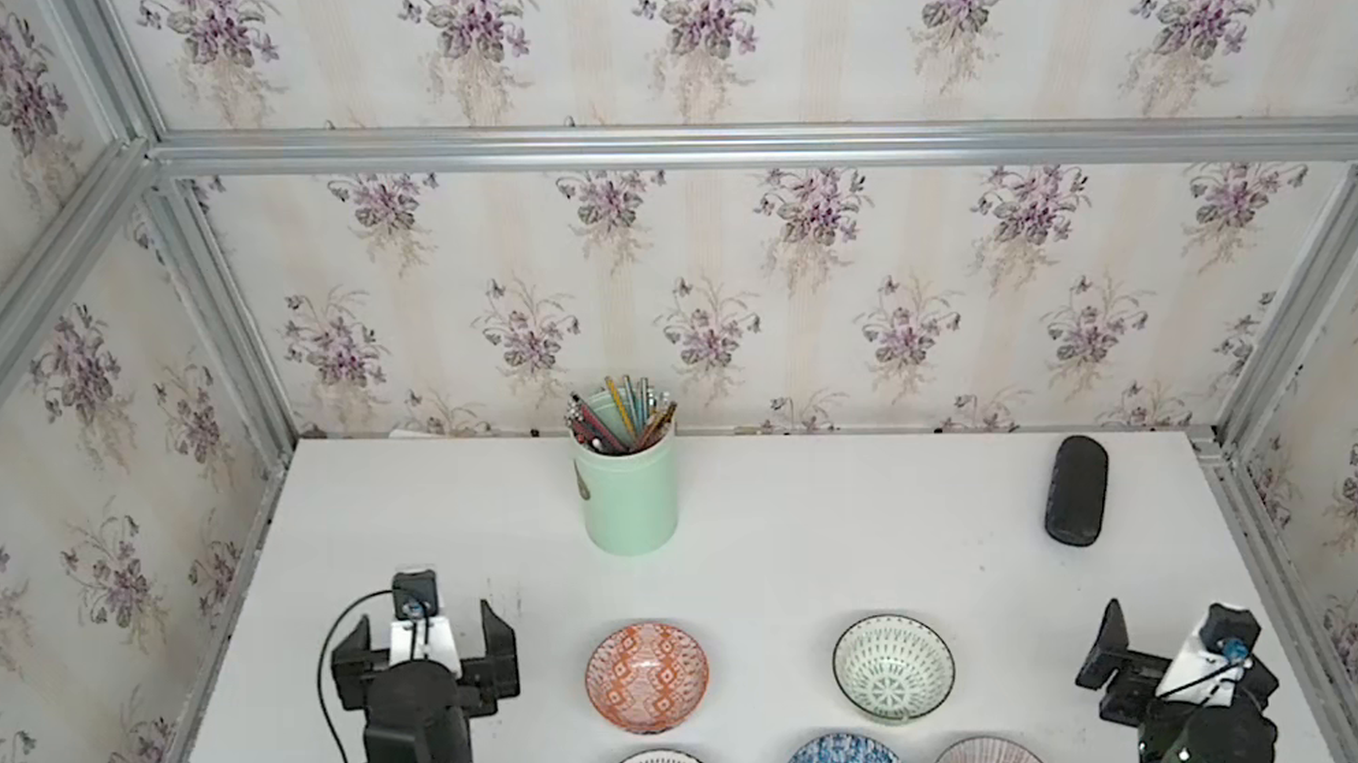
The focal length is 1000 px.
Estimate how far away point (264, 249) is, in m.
1.084
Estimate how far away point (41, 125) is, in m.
0.841
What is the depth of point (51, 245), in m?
0.827
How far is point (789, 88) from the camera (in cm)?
95.7
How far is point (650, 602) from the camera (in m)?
1.091
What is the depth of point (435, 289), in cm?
112.8
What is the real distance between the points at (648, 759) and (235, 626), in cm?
50.3
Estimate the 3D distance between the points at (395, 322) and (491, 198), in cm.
20.1
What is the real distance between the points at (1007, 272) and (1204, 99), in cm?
24.7
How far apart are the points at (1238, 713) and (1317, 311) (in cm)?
63.3
